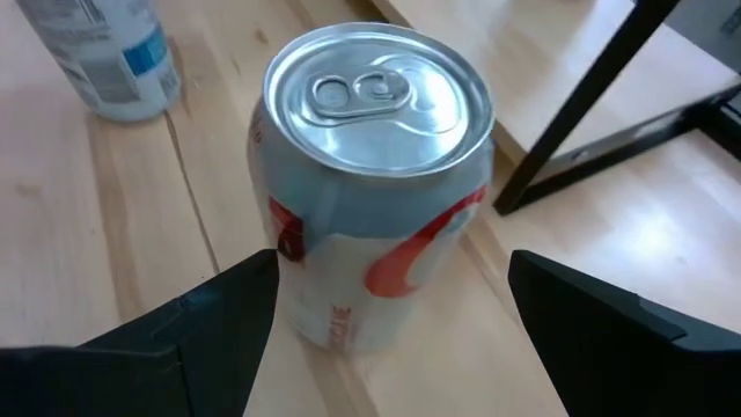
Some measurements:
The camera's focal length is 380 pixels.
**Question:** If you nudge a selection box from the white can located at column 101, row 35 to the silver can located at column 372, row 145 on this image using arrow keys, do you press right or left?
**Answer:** right

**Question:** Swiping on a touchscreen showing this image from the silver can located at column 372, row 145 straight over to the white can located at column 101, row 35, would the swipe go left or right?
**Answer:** left

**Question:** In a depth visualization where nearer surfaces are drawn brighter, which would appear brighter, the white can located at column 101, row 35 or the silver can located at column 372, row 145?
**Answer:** the silver can

